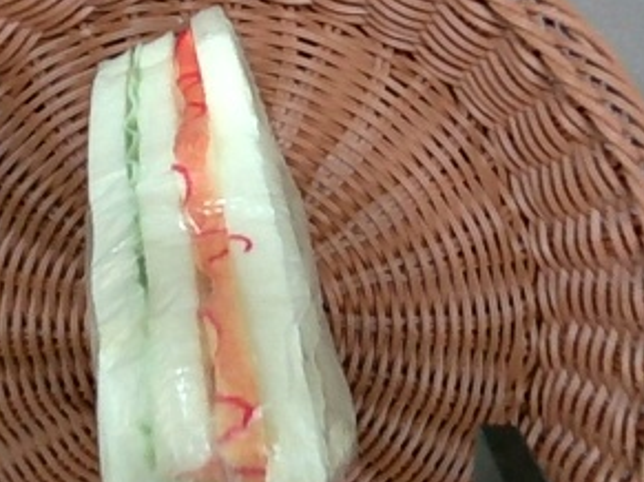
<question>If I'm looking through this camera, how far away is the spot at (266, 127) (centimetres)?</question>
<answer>~23.0 centimetres</answer>
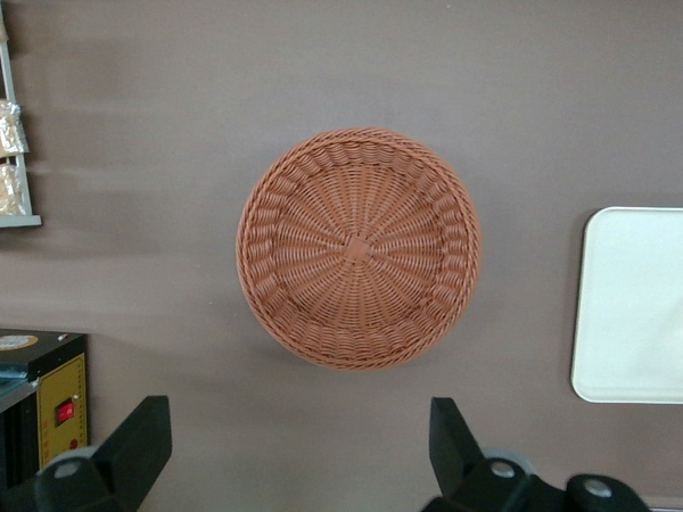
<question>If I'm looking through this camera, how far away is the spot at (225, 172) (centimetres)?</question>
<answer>~57.5 centimetres</answer>
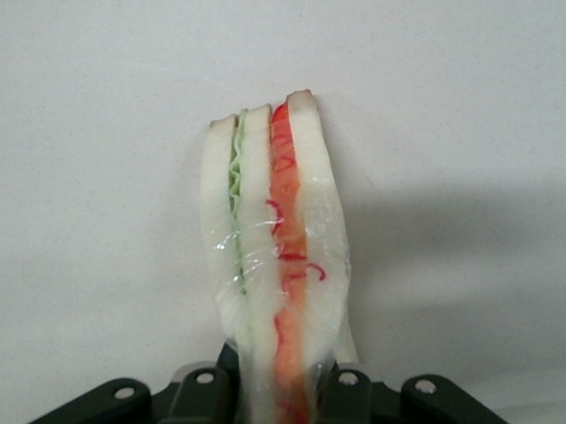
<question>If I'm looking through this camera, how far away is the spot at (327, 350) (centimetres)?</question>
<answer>~13.1 centimetres</answer>
